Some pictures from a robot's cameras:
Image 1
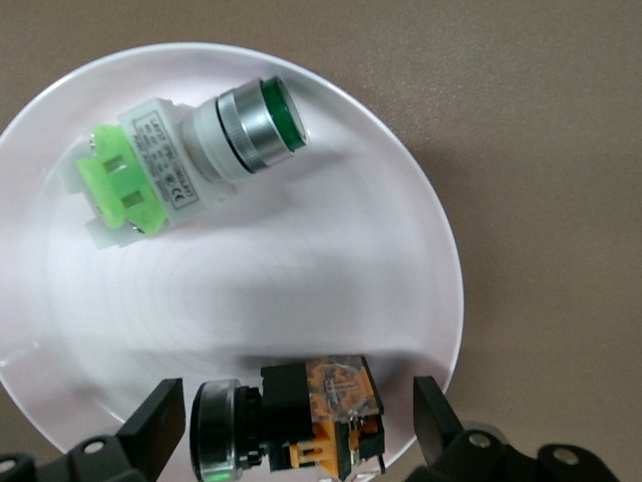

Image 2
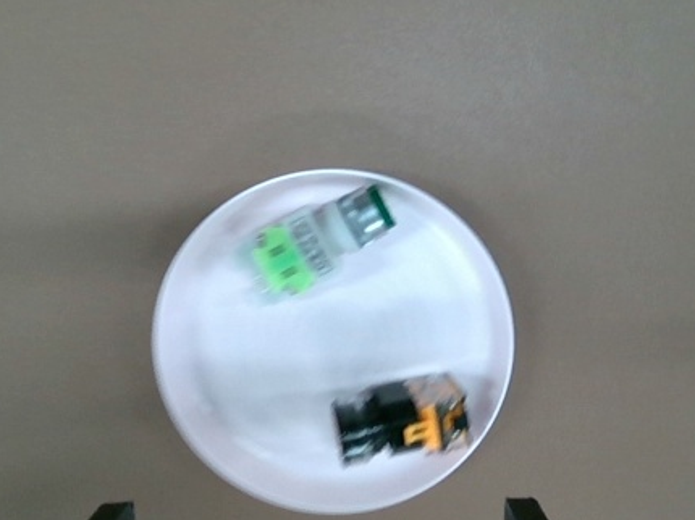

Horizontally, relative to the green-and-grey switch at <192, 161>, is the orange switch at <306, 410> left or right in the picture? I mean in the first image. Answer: Right.
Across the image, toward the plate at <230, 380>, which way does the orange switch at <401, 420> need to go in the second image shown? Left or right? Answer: Left.
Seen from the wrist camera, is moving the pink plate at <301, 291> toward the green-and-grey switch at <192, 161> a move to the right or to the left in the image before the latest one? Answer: Left.
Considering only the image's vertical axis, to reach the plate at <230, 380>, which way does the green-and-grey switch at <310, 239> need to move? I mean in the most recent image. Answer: Down.
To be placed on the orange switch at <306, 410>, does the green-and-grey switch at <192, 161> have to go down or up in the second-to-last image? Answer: Down.
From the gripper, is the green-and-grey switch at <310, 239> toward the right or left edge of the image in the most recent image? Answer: Left.
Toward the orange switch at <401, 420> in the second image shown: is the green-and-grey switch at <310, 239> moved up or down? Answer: Down.
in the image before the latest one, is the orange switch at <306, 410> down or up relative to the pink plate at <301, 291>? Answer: Down.
